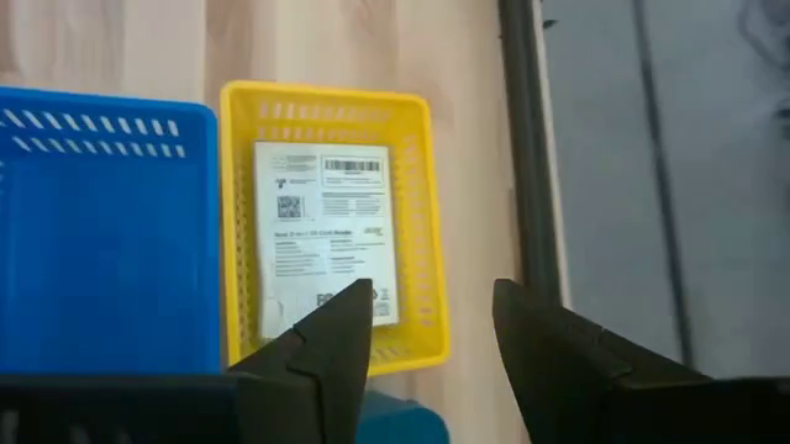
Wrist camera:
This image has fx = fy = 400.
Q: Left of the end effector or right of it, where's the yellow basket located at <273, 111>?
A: Confirmed: left.
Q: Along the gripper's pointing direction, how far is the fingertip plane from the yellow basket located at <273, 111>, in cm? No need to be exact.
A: 13 centimeters in the pointing direction.
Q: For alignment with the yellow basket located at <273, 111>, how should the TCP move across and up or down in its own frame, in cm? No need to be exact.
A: Shift 8 centimeters left and 4 centimeters up.
